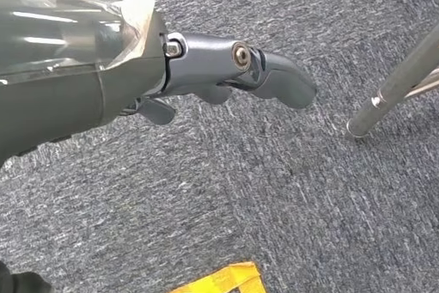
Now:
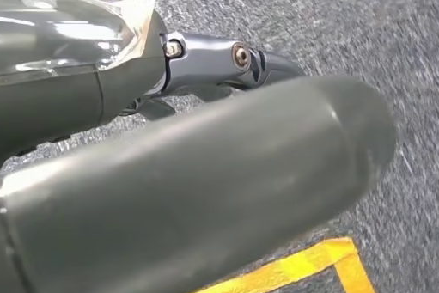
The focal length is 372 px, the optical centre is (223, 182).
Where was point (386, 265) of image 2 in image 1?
[284, 286]
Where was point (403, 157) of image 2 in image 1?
[299, 189]
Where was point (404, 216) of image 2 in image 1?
[299, 241]
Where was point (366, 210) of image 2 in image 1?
[267, 237]
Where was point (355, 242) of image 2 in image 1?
[257, 266]
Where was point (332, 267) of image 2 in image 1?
[236, 289]
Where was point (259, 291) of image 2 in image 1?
out of view
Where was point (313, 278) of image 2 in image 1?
out of view
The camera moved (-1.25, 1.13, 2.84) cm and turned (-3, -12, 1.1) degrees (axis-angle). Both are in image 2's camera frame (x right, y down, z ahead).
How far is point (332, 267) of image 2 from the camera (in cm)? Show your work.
In image 1: (236, 289)
Lens distortion: small
Without the rotation = (236, 289) rotated by (3, 12, -1.1) degrees = (317, 270)
Shift in x = 317 − 332 = -15 px
Pixels from centre = 317 − 223 = 94 px
Depth = (focal length × move right − pixels from centre × move ahead) ÷ shift = (372 × (-1.25) − 94 × 2.84) ÷ (-15) = (-465 − 266.96) ÷ (-15) = -731.96 ÷ (-15) = 48.8 cm
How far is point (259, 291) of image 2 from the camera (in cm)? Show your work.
In image 1: out of view, so can't triangulate
Depth ≈ 49.6 cm
